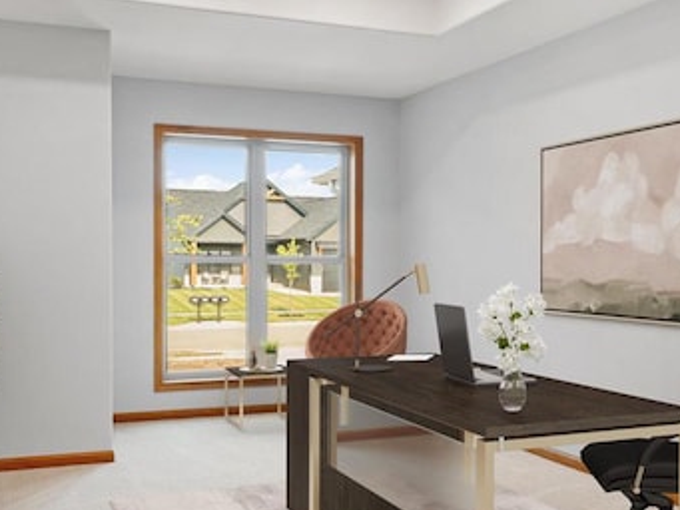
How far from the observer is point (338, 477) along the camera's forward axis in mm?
4107

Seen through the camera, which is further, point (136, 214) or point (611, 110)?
point (136, 214)

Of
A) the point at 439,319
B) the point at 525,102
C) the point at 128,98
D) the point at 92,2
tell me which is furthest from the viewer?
the point at 128,98

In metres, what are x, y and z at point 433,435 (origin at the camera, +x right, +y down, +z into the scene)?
(0.32, 0.61, 3.15)

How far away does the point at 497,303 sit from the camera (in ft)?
10.5

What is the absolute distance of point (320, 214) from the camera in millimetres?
7827

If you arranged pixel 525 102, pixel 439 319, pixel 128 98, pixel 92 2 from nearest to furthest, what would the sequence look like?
1. pixel 439 319
2. pixel 92 2
3. pixel 525 102
4. pixel 128 98

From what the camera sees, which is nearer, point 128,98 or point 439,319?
point 439,319

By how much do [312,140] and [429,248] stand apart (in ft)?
4.42

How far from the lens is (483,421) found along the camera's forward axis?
113 inches

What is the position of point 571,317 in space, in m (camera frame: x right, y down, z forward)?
(1.38, 0.37, 5.45)

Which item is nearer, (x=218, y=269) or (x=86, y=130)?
(x=86, y=130)

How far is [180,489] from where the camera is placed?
5036mm

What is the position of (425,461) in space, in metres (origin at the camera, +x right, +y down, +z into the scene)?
(0.30, 0.72, 3.24)

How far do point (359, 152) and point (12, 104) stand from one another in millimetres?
3125

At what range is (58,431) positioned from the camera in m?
5.57

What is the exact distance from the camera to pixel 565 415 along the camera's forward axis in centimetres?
297

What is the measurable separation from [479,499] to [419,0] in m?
3.56

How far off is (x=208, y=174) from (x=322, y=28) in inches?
94.9

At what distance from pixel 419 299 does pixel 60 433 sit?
3.03 metres

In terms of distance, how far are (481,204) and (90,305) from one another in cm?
273

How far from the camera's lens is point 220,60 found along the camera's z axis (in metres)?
6.28

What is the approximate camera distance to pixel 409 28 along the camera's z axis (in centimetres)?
546
